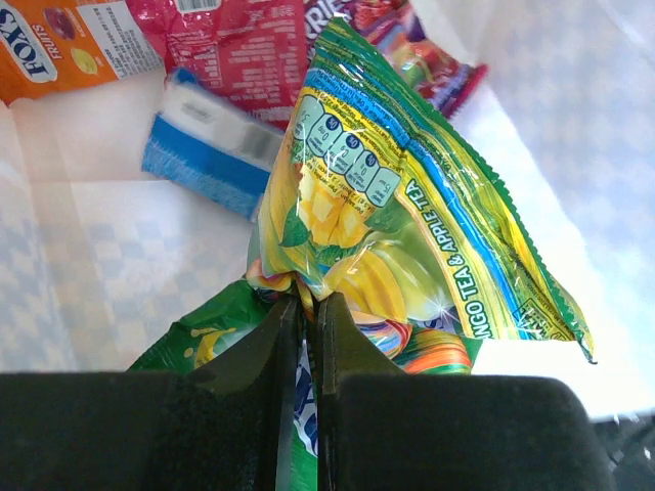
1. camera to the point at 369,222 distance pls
13 cm
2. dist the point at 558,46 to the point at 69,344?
30 cm
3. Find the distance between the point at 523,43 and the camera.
20 cm
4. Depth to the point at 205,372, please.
8 cm
